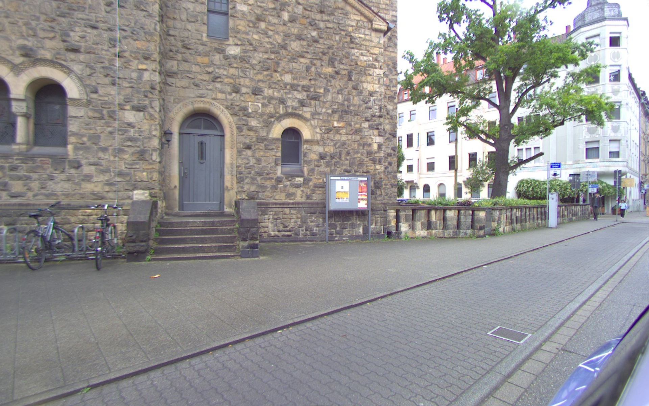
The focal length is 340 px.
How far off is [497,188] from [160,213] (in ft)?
80.3

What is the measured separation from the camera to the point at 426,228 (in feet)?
37.3

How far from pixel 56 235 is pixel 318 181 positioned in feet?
21.5

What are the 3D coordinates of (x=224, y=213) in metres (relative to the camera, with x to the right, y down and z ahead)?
(-2.72, 0.40, 9.51)

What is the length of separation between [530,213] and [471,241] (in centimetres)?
686

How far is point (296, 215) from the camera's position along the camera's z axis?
10043 mm

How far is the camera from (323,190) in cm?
1035

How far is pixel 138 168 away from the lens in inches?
313

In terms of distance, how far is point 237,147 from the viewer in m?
9.63

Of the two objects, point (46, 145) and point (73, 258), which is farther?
point (46, 145)

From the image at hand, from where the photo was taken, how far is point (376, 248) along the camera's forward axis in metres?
9.01

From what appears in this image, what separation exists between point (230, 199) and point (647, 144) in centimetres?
6625

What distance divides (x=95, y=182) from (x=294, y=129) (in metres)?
5.42

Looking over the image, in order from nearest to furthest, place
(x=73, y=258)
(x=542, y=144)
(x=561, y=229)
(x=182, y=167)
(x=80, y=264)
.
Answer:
(x=80, y=264), (x=73, y=258), (x=182, y=167), (x=561, y=229), (x=542, y=144)

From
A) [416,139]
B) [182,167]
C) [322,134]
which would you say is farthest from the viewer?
[416,139]

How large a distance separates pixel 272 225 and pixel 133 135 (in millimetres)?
4175

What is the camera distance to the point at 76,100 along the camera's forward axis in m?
7.52

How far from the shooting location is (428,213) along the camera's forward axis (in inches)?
454

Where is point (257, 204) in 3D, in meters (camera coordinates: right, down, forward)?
(-1.49, 0.13, 7.91)

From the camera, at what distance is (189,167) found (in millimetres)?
9529

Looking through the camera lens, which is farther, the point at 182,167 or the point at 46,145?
the point at 182,167

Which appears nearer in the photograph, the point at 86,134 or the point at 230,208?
the point at 86,134

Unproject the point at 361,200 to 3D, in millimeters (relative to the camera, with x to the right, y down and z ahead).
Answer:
(1276, 45, 10443)
